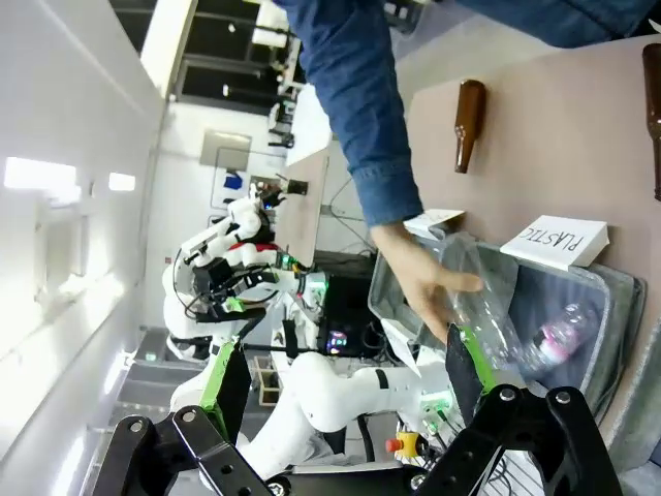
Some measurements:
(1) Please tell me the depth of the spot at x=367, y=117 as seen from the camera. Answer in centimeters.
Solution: 42.2 cm
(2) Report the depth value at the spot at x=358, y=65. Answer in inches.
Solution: 16.0 in
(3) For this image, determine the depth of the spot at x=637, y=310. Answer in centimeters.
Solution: 29.8 cm
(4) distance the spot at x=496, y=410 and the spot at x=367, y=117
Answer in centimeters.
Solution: 39.2 cm
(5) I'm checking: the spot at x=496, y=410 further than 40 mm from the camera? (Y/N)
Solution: Y
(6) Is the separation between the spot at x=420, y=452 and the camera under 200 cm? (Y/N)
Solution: Y
